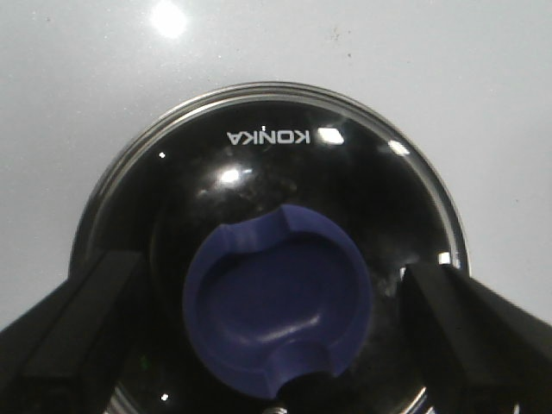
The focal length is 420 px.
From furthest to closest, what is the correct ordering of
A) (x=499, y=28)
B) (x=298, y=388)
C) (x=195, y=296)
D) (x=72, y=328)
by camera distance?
1. (x=499, y=28)
2. (x=298, y=388)
3. (x=195, y=296)
4. (x=72, y=328)

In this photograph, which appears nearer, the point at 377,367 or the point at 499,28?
the point at 377,367

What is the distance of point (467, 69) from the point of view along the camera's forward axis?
28.5 cm

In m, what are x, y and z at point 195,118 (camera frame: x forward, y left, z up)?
(0.187, 0.036, 0.031)

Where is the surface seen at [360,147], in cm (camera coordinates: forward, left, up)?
(18.7, -3.7, 1.8)

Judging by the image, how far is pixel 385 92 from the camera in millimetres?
283

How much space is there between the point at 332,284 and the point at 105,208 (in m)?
0.106

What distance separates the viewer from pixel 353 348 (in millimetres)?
135

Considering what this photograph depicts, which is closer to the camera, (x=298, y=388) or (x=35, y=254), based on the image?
(x=298, y=388)

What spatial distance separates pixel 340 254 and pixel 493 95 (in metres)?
0.210

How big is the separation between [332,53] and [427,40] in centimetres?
6.4

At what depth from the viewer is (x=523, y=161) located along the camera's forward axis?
0.924 feet

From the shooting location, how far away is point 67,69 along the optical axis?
0.278 metres

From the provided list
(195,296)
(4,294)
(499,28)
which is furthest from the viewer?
(499,28)

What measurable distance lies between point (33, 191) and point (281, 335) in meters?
0.212

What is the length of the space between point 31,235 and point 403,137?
0.233 meters

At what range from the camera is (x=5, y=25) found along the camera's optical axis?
0.279 m

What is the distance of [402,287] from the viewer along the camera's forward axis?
109mm

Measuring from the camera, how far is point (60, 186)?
0.272 meters

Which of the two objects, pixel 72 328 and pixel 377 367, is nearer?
pixel 72 328

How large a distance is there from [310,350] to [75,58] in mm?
243

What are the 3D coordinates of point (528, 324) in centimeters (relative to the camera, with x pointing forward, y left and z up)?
(7.7, -4.6, -2.5)

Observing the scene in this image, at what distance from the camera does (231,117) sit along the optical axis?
18.7 centimetres
